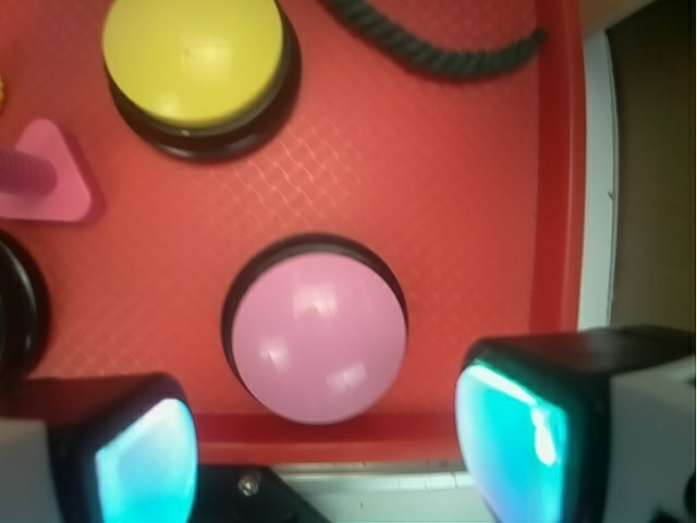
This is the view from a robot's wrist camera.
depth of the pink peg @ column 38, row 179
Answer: Approximately 14.0 centimetres.
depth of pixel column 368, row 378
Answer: Approximately 14.7 centimetres.
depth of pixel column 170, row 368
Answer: Approximately 17.0 centimetres.
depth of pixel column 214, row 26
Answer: Approximately 12.9 centimetres.
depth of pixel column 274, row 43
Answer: Approximately 13.5 centimetres.
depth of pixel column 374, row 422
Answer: Approximately 17.9 centimetres.
